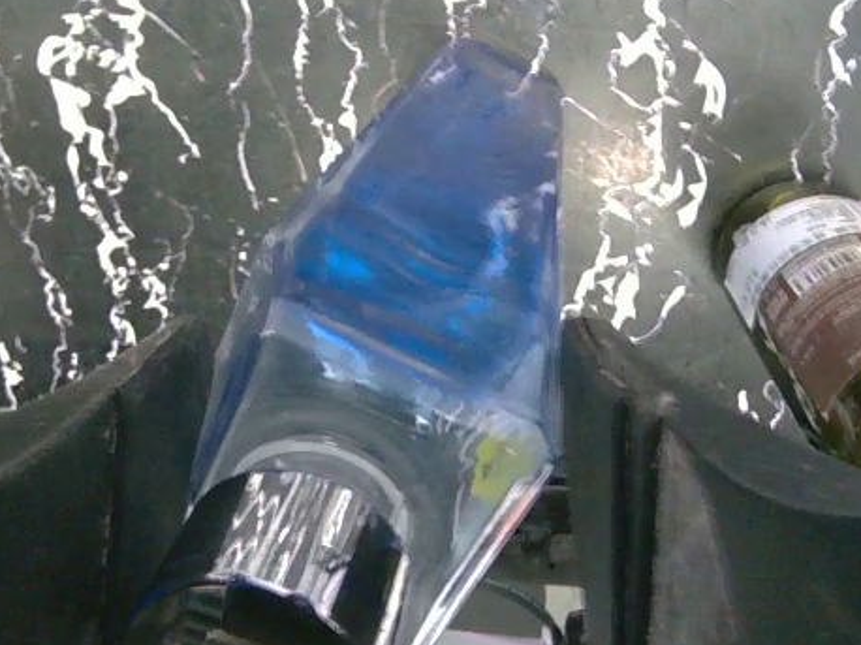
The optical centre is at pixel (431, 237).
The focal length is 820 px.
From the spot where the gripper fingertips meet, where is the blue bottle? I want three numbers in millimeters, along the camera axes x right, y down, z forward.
(0, 6, -27)

